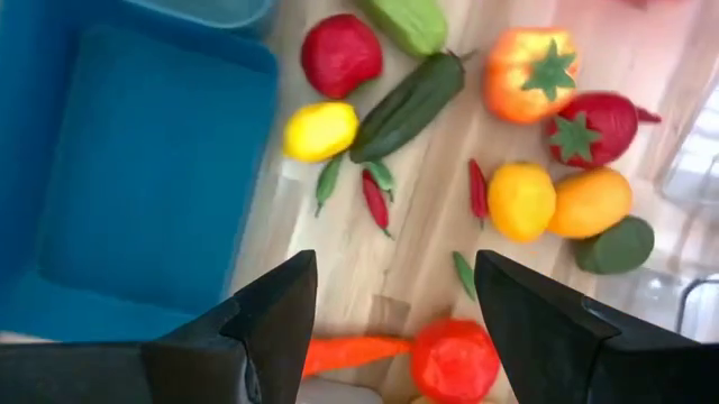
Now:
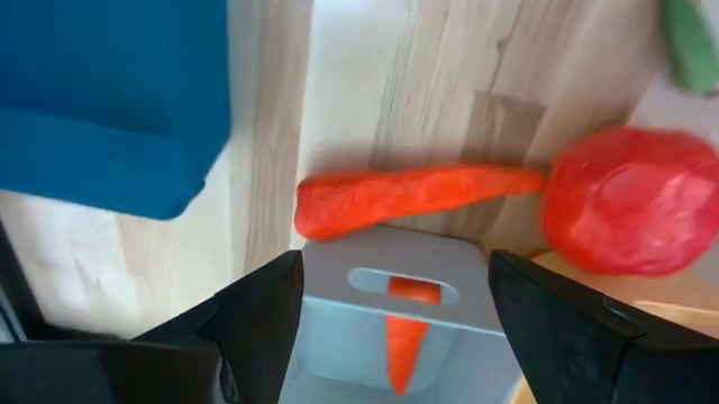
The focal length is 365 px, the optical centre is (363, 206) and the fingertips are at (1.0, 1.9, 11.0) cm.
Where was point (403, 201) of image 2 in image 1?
[332, 359]
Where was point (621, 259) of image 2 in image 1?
[451, 392]
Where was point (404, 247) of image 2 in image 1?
[330, 392]
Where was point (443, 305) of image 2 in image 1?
out of view
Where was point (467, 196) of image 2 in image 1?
[369, 357]
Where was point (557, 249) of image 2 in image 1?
[421, 390]
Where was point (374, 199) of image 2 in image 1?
[315, 357]
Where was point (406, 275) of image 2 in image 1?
out of view
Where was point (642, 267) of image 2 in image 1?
[461, 397]
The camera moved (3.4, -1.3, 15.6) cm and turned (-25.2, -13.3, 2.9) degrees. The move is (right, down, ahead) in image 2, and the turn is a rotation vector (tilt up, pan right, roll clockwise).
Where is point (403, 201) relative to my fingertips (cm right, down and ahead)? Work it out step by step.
Same point in image 1: (332, 359)
Lens distortion: small, but there's too little parallax to triangulate reliably
Estimated depth ≈ 20.6 cm
Right of the camera = (x − centre x) × depth / focal length = (403 − 363) × 20.6 / 365 = 2.3 cm
Down from the camera = (y − centre y) × depth / focal length = (201 − 206) × 20.6 / 365 = -0.3 cm
Offset = (right, down, depth) − fingertips = (2.3, -0.3, 20.6) − (1.0, 1.9, 11.0) = (1.3, -2.2, 9.6) cm
Is that point where the fingertips would close? no
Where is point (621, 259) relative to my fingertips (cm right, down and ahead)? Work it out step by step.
Same point in image 1: (451, 392)
Lens distortion: small
Corrected for the turn = (451, 392) rotated by (25.2, 13.3, -2.9) degrees = (538, 218)
Shift in x = 538 − 621 = -83 px
Pixels from centre = 538 − 363 = 175 px
Depth = (focal length × move right − pixels from centre × move ahead) / shift = (365 × 3.4 − 175 × 15.6) / (-83) = (1241 − 2730) / (-83) = -1489 / (-83) = 17.9 cm
Right of the camera ≈ 12.8 cm
Down from the camera ≈ 2.7 cm
Offset = (right, down, depth) − fingertips = (12.8, 2.7, 17.9) − (1.0, 1.9, 11.0) = (11.8, 0.8, 6.9) cm
Is that point where the fingertips would close? no
